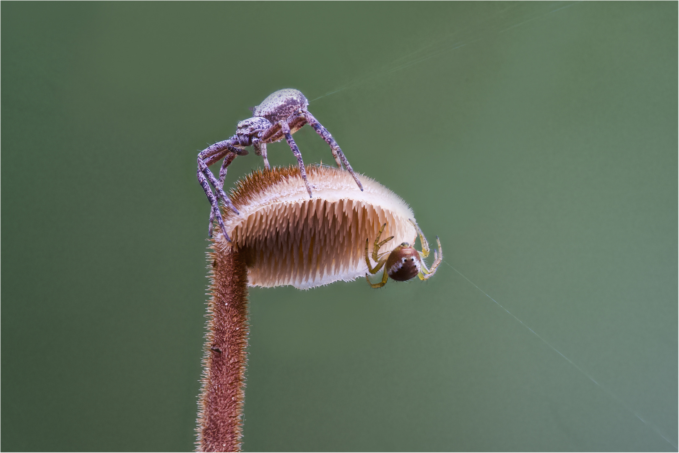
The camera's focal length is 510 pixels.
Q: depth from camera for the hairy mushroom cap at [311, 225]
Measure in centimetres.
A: 3.6cm
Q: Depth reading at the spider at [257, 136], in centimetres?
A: 3.7cm
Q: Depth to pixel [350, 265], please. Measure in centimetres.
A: 4.1cm
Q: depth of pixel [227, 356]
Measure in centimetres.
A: 3.3cm
